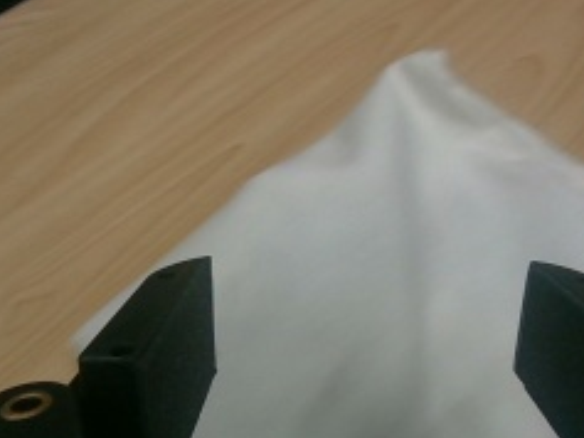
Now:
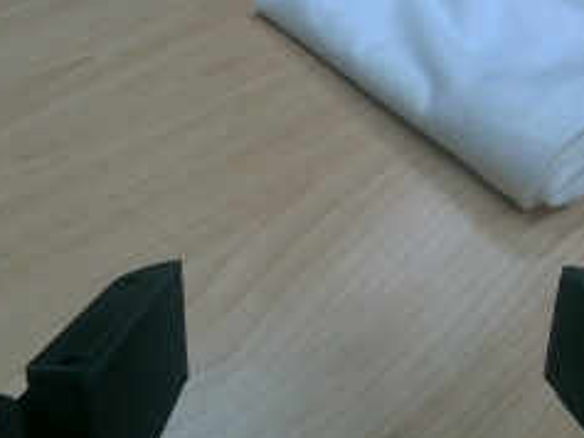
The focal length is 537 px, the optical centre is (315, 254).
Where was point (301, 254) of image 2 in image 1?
out of view
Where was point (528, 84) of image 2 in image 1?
out of view
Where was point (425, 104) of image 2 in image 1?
out of view
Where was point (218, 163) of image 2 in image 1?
out of view
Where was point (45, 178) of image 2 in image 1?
out of view
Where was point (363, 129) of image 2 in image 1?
out of view
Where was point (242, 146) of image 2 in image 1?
out of view
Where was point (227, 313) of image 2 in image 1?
out of view
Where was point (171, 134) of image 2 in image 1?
out of view
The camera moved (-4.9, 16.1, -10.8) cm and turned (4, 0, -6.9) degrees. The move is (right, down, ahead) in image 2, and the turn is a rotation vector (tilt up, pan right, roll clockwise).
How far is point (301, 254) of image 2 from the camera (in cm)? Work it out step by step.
Same point in image 1: out of view, so can't triangulate
Estimated depth: about 18.4 cm
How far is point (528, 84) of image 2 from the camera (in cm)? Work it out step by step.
Same point in image 1: out of view, so can't triangulate
Estimated depth: about 18.8 cm
